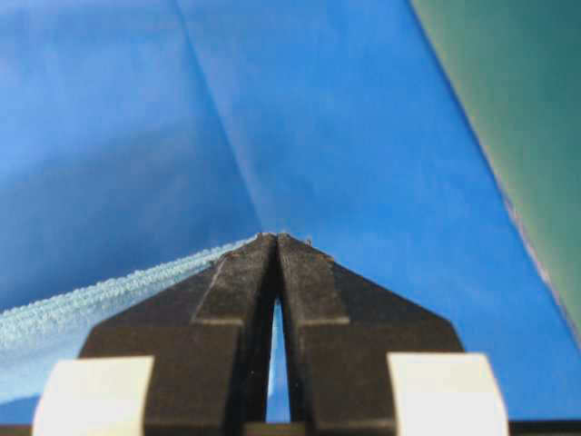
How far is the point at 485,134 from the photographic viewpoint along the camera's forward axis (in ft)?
1.289

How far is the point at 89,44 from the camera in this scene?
374 millimetres

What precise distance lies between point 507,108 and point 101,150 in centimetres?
26.9

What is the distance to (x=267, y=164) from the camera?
36.3cm

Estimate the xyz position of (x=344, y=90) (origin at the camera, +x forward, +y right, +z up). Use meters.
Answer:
(0.389, 0.038, 0.090)

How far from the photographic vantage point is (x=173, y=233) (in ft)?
1.134

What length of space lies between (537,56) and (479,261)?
0.167 meters

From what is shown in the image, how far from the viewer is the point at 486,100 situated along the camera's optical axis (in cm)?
40.3

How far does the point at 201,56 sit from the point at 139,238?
128 mm

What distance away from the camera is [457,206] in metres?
0.371

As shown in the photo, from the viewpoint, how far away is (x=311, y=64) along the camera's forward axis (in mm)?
392

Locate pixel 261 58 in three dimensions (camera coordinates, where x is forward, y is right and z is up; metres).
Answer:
(0.388, -0.016, 0.111)

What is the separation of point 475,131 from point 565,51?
0.105 m

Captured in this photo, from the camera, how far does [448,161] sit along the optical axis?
38.2cm
